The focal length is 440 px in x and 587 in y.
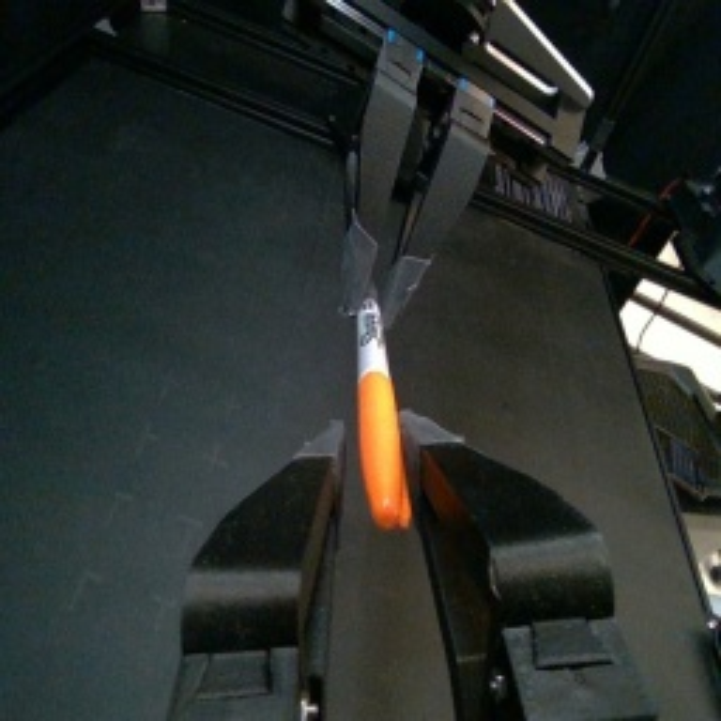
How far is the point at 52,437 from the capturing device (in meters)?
0.31

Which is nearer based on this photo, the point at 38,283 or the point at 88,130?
the point at 38,283

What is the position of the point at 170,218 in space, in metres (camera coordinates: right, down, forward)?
(-0.196, -0.114, 0.454)

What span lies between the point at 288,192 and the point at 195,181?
105 mm

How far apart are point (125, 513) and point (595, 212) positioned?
84.3 centimetres

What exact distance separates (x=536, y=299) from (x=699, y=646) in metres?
0.31

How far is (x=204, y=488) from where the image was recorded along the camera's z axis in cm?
32.0

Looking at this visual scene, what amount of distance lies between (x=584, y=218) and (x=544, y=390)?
0.37m

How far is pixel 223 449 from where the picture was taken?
0.34m

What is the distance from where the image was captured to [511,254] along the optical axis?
1.939 feet

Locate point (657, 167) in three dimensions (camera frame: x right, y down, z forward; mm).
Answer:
(521, -260, 762)

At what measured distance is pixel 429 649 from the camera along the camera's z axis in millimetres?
305

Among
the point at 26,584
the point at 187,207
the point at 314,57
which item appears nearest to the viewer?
the point at 26,584

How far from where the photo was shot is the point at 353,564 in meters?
0.32

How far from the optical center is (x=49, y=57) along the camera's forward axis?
0.51 m

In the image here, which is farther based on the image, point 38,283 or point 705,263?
point 705,263

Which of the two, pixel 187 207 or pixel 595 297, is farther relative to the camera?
pixel 595 297

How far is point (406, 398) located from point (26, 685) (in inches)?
12.08

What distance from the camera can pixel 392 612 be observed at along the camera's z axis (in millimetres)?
312

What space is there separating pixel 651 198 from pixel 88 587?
36.36 inches

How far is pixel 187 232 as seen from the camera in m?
0.45

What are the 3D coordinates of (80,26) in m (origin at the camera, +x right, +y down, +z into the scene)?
(-0.361, -0.328, 0.563)

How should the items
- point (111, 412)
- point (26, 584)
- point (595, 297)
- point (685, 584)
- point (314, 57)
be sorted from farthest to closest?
point (314, 57) → point (595, 297) → point (685, 584) → point (111, 412) → point (26, 584)
